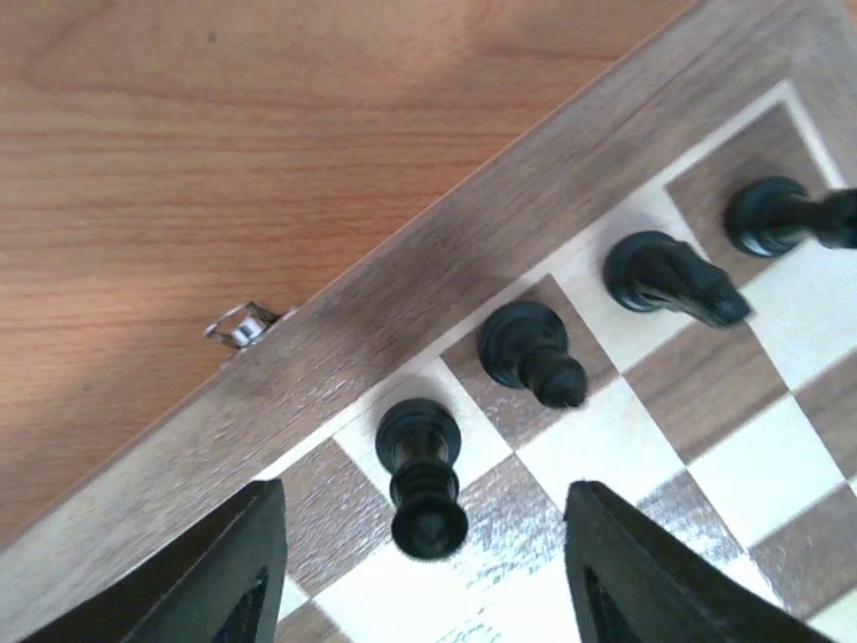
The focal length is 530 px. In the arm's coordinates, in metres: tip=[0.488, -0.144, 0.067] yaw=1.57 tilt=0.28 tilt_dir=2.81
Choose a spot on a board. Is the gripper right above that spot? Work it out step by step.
Board: pixel (718, 429)
Where the gripper would land: (427, 513)
Offset right in the picture ≈ 0.073 m
Offset up in the picture ≈ 0.004 m
Picture right, in the arm's axes = (cos(yaw), sin(yaw)) = (cos(1.57), sin(1.57)) = (0.001, 1.000)
Picture up, in the arm's axes = (-sin(yaw), cos(yaw)) = (-1.000, 0.001)
Move = offset right × picture right + offset up × picture up = 0.073 × (0.001, 1.000) + 0.004 × (-1.000, 0.001) = (-0.004, 0.073) m
Goal = tip + move = (0.488, -0.144) + (-0.004, 0.073) = (0.484, -0.071) m
Length of the move = √((-0.004)² + 0.073²) = 0.073 m
Lined up (within 0.02 m)? 0.073 ≥ 0.02, so no
